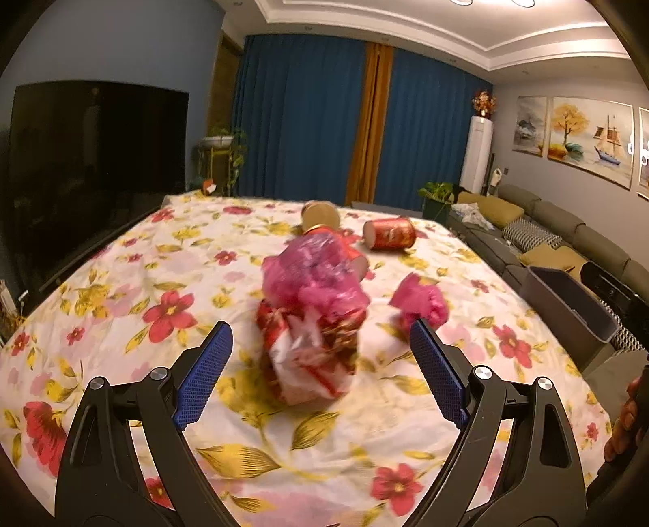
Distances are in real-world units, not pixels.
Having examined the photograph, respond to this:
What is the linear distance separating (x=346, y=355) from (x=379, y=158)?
3297 mm

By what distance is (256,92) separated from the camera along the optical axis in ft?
8.643

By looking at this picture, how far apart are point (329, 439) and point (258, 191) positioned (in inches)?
133.92

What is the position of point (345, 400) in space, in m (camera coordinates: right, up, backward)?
(0.019, -0.117, -0.179)

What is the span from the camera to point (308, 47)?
235.2 centimetres

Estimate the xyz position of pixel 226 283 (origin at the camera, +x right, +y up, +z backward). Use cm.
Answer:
(-12.5, -3.4, -30.4)

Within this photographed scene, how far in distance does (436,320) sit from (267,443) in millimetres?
200

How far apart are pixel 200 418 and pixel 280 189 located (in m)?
3.315

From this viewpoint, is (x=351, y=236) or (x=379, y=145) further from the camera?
(x=379, y=145)

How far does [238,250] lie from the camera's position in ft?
1.278

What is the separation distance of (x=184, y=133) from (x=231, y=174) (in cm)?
70.3

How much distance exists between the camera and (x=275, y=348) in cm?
16.6

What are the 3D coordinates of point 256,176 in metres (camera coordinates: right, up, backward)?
(-0.892, 1.106, -3.160)

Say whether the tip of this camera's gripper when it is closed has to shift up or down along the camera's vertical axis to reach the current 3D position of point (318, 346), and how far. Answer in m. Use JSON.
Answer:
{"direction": "down", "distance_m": 0.022}

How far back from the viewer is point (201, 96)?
181.2cm

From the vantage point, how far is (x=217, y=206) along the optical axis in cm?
58.4

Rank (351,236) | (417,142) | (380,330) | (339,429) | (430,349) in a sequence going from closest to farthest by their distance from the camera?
1. (430,349)
2. (339,429)
3. (380,330)
4. (351,236)
5. (417,142)

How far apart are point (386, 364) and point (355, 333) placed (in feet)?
0.278

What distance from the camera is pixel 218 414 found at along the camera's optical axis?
149 millimetres

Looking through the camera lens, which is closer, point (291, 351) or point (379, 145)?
point (291, 351)

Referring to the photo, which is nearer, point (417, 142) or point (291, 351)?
point (291, 351)

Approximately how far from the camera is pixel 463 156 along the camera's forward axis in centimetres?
293.7

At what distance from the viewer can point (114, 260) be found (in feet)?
1.001

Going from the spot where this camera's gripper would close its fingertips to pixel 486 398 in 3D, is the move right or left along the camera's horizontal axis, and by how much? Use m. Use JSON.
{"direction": "right", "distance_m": 0.049}

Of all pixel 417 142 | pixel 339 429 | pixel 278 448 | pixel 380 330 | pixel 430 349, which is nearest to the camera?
pixel 430 349

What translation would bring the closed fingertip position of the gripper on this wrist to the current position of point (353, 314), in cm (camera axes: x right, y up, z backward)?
(2.2, -0.5, -3.7)

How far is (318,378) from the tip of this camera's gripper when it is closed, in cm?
5.9
